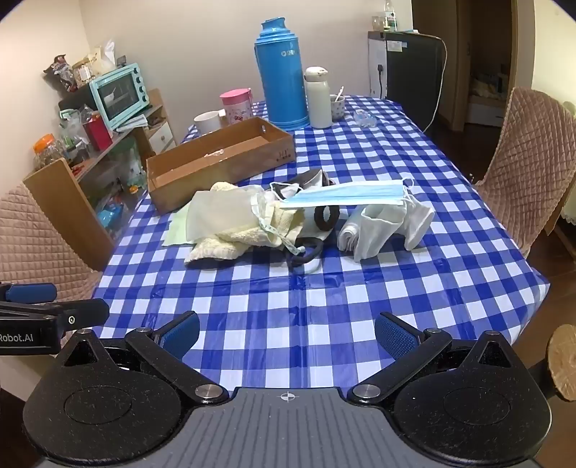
depth of the mask near [345, 194] = 377mm
estimated depth of the spot at pixel [225, 54] = 1154mm
